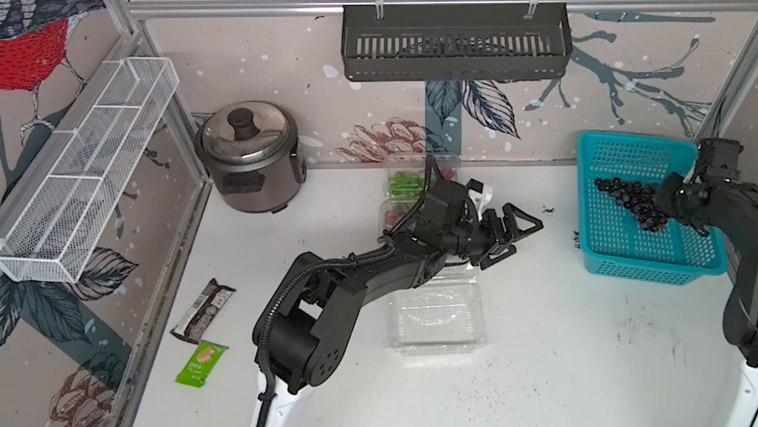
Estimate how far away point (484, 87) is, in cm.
113.3
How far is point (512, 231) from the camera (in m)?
0.832
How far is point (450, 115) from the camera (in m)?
1.187
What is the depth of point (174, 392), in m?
0.898
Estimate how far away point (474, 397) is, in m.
0.880
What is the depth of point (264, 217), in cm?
114.4
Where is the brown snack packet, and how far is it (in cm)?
(201, 313), 97.2 cm
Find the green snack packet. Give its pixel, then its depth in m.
(195, 371), 0.906 m
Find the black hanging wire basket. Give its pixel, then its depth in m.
(382, 42), 0.957 m
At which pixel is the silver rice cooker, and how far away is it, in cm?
(253, 154), 101.4 cm
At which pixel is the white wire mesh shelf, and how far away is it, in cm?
(126, 103), 91.2 cm
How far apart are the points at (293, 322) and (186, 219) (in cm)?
75.9
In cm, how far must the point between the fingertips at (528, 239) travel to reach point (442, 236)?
20.2
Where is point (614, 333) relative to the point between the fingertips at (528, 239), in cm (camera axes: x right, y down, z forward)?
16.5, 17.7, 2.8
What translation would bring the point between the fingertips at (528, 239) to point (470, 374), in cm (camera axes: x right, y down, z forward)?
-10.6, 23.8, -1.5
